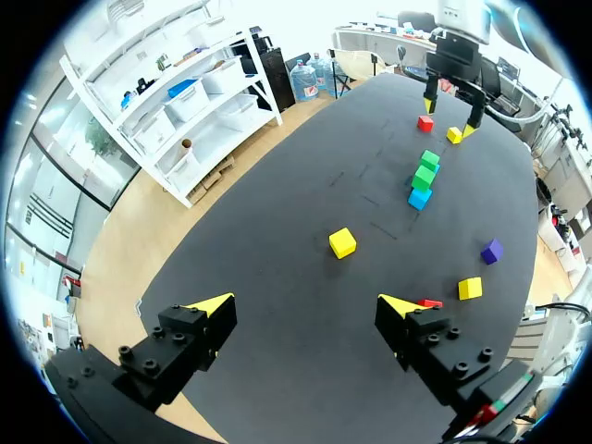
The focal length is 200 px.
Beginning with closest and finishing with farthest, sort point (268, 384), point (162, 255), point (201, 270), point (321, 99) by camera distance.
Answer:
point (268, 384) < point (201, 270) < point (162, 255) < point (321, 99)

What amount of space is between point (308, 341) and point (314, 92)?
2207 mm

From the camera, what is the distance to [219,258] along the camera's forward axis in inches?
13.24

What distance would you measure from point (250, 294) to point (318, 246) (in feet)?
0.454

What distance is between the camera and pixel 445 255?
25.9 centimetres

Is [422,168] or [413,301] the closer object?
[413,301]

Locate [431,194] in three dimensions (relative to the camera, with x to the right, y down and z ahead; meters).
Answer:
(0.240, -0.060, 0.311)

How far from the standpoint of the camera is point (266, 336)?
0.263 metres

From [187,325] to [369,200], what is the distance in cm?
32.6

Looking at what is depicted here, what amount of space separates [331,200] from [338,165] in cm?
8.6

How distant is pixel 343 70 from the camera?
1.304m

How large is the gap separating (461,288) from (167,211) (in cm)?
201.8

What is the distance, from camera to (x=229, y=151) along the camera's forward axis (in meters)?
1.460

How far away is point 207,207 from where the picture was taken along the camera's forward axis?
140.9cm

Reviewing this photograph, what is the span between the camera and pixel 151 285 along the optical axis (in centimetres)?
33.9

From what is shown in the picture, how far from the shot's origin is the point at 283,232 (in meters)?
0.335

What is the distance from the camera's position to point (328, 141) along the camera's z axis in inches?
16.32

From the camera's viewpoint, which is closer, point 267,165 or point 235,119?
point 267,165

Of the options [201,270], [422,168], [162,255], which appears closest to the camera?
[422,168]

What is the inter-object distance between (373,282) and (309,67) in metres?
2.120

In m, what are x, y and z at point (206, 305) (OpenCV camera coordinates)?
(-0.052, 0.042, 0.087)

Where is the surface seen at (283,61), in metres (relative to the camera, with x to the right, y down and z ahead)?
(-0.205, -1.572, 1.357)
